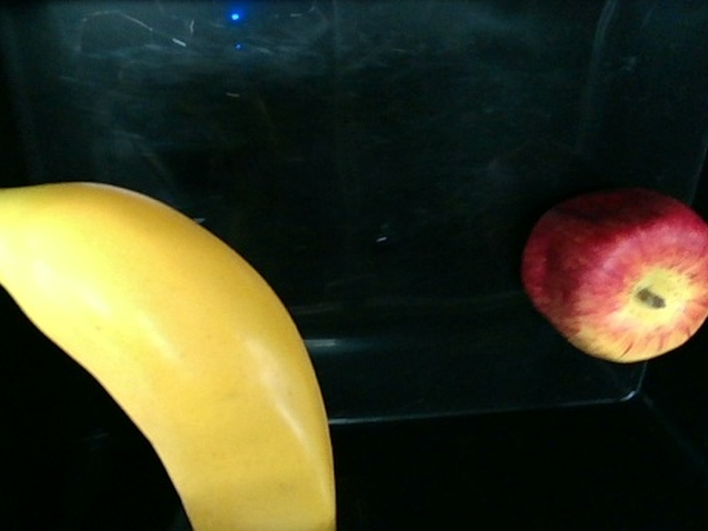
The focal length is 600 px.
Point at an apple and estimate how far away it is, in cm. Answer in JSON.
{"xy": [622, 265], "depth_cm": 22.3}
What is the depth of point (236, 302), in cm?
11.5
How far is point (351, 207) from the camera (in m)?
0.27
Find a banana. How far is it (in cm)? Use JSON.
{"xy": [143, 296], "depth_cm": 10.9}
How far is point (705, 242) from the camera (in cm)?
22.2
